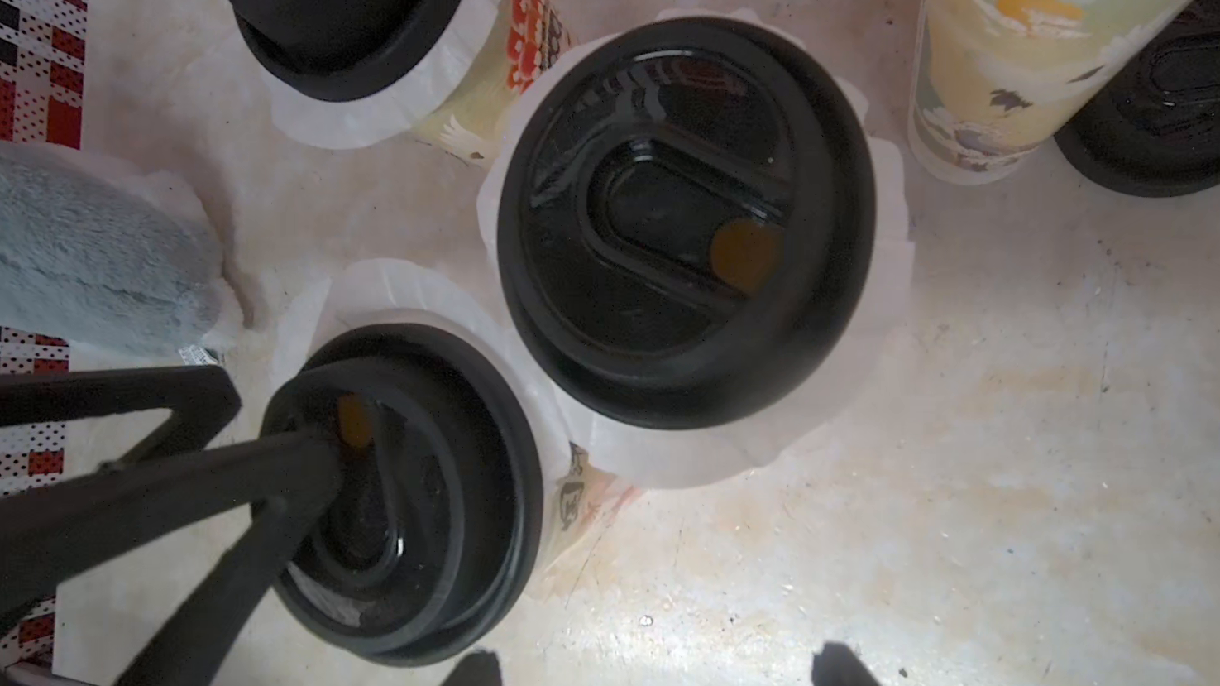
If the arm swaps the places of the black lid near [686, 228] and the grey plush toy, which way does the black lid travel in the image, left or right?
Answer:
Left
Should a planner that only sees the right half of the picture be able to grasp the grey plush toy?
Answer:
No
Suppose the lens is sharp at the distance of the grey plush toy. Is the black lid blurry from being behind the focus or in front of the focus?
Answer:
In front of the focus
